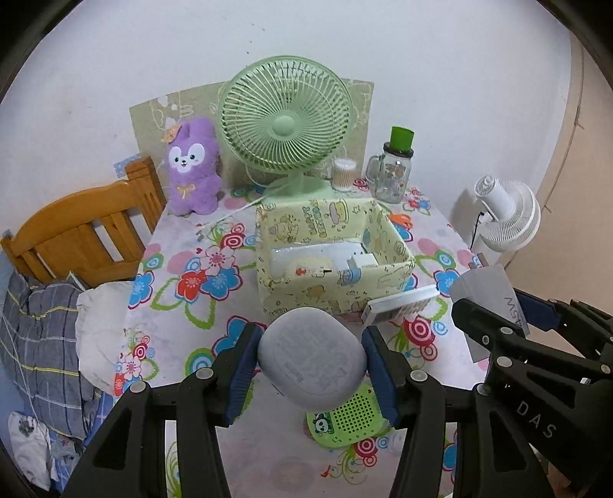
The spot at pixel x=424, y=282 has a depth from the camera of 15 inches.
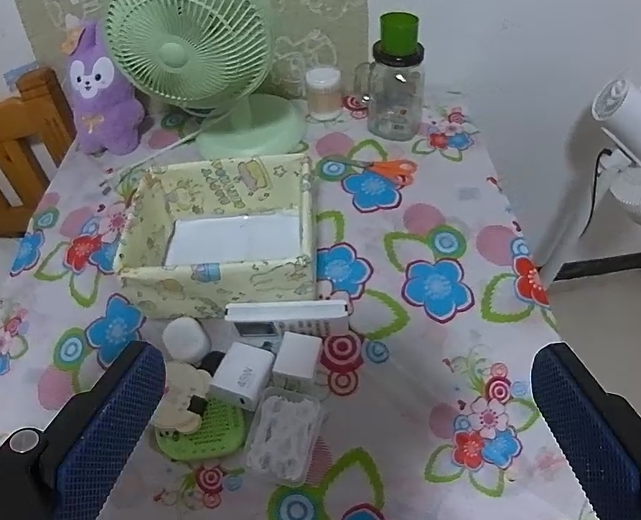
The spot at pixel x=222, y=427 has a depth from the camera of 16 inches.
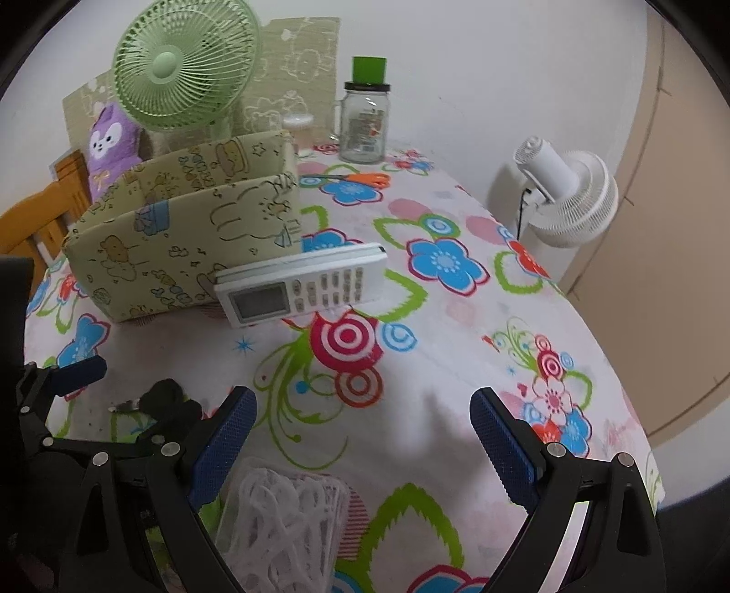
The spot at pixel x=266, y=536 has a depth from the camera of 4 inches.
